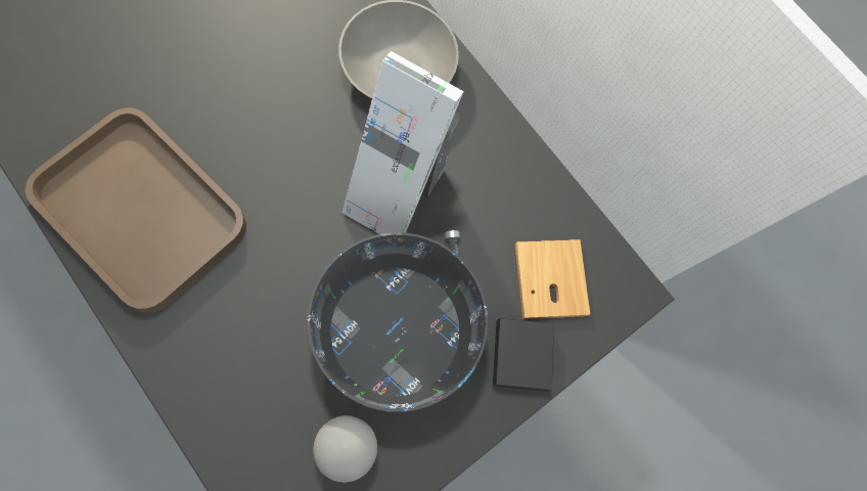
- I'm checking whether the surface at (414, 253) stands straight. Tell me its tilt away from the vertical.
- about 15°
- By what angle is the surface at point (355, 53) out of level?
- about 46°
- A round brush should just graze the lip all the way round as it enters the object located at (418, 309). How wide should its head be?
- about 18 cm
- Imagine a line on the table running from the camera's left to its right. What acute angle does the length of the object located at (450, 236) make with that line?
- about 84°
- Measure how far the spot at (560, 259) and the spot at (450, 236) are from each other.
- about 14 cm
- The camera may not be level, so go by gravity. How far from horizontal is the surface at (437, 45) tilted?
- about 47°
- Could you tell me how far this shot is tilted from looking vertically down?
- about 17°
